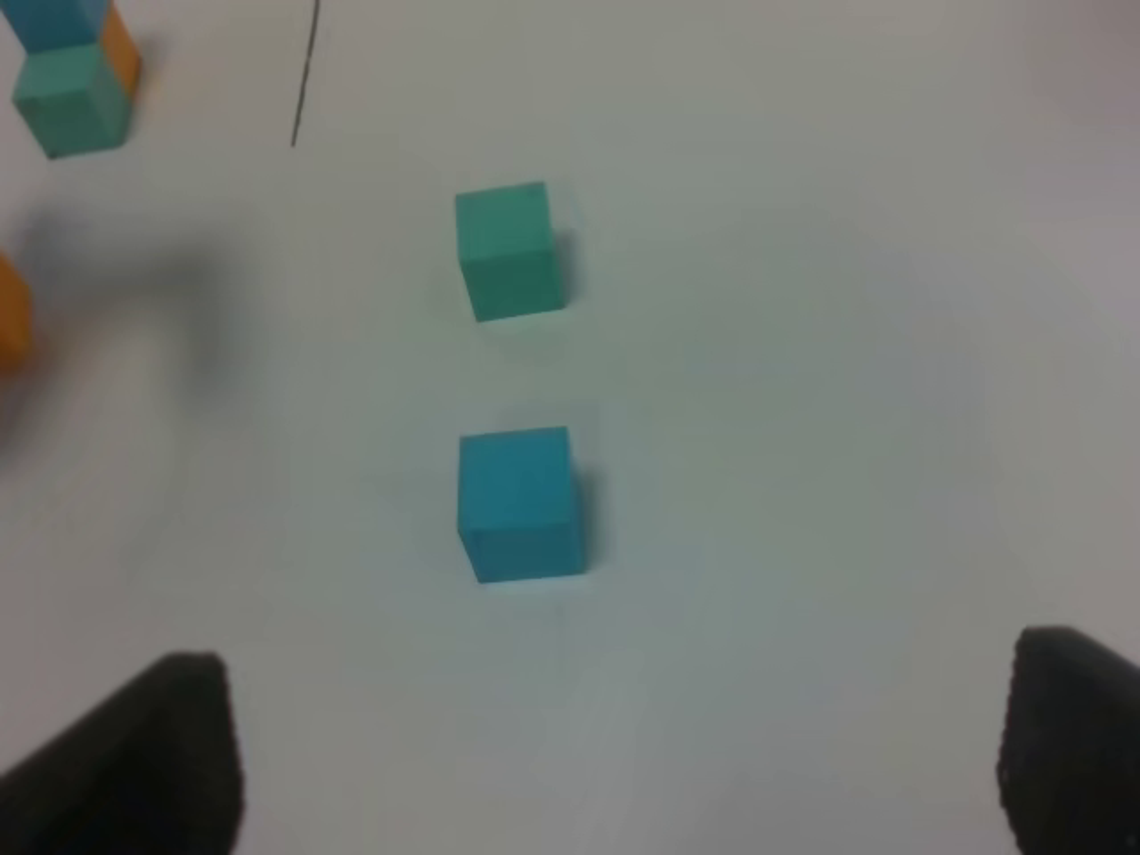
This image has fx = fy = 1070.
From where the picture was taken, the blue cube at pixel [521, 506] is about 14.5 inches away.
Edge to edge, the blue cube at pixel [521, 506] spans 1.7 inches.
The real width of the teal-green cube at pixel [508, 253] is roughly 1.6 inches.
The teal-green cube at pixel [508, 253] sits 17.9 inches from the camera.
